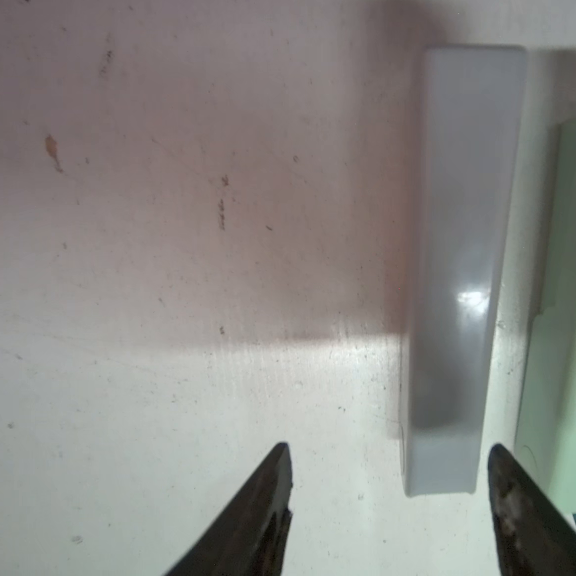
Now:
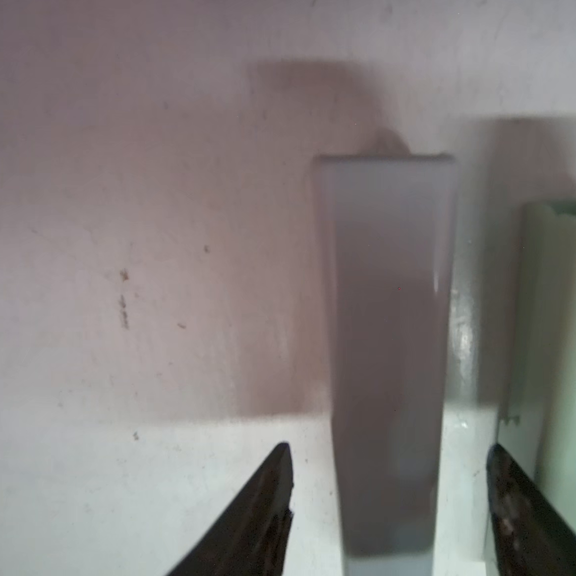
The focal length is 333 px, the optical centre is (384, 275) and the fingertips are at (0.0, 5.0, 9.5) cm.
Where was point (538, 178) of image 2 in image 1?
[571, 102]
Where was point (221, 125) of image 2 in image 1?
[316, 50]
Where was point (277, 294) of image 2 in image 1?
[351, 201]
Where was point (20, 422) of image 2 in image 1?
[125, 315]
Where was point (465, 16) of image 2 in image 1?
out of view
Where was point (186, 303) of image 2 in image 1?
[275, 207]
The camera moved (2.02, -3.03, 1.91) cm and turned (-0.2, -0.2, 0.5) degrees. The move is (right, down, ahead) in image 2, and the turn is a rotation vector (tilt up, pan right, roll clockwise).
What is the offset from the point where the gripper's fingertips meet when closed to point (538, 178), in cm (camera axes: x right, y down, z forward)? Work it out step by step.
Match in image 1: (571, 102)
Lens distortion: small
Corrected for the turn = (571, 102) rotated by (0.2, 0.2, -0.5) degrees = (571, 99)
Parallax in y = 99 − 178 = -79 px
Pixels from centre = 99 − 275 = -176 px
Depth = (focal length × move down − pixels from centre × move ahead) / parallax = (333 × (-3.03) − (-176) × 1.91) / (-79) = (-1008.99 − (-336.16)) / (-79) = -672.83 / (-79) = 8.5 cm
Right of the camera ≈ 3.9 cm
Down from the camera ≈ -2.3 cm
From the fingertips = (right, down, depth) − fingertips = (3.9, -2.3, 8.5) − (0.0, 5.0, 9.5) = (3.9, -7.3, -1.0) cm
Between the fingers? no
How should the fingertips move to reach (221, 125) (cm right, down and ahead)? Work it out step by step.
Match in image 1: (316, 50)
Lens distortion: small
Corrected for the turn = (316, 50) rotated by (0.2, 0.2, -0.5) degrees = (315, 49)
Parallax in x = 315 − 221 = 94 px
Pixels from centre = 315 − 384 = -69 px
Depth = (focal length × move right − pixels from centre × move ahead) / parallax = (333 × 2.02 − (-69) × 1.91) / 94 = (672.66 − (-131.79)) / 94 = 804.45 / 94 = 8.6 cm
Right of the camera ≈ -4.2 cm
Down from the camera ≈ -3.6 cm
From the fingertips = (right, down, depth) − fingertips = (-4.2, -3.6, 8.6) − (0.0, 5.0, 9.5) = (-4.2, -8.6, -0.9) cm
Between the fingers? no
